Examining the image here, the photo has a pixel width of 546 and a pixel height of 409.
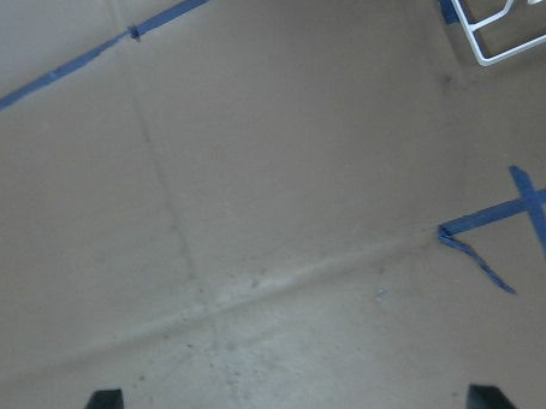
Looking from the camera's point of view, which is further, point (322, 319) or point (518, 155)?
point (322, 319)

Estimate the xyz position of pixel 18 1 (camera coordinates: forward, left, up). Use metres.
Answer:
(0.505, 0.235, 0.187)

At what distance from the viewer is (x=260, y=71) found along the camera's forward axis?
0.44 metres

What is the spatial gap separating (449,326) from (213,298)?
0.591 ft

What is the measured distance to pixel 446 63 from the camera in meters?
0.40

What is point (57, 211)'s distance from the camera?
1.620ft

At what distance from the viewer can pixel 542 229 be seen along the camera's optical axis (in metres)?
0.39

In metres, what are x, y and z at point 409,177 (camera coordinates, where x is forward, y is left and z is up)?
(0.411, -0.099, 0.020)

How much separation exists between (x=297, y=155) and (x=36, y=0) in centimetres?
28.5

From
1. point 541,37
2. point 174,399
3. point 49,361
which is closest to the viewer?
point 541,37

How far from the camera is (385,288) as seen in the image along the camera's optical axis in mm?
416

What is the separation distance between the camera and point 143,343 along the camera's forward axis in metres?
0.47

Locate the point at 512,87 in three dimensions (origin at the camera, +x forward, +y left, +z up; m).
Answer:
(0.392, -0.165, 0.081)

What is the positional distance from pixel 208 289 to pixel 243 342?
50 millimetres

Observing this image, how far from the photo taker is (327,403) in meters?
0.43

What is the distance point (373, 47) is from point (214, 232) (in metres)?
0.19

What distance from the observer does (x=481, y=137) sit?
0.40 meters

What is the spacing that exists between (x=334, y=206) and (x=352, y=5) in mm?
152

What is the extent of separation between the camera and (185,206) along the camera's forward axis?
0.46m

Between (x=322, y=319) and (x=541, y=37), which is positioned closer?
(x=541, y=37)

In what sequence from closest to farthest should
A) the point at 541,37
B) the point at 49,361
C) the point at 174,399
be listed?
the point at 541,37 → the point at 174,399 → the point at 49,361

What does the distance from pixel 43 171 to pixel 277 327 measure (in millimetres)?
252

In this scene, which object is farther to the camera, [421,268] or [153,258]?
[153,258]
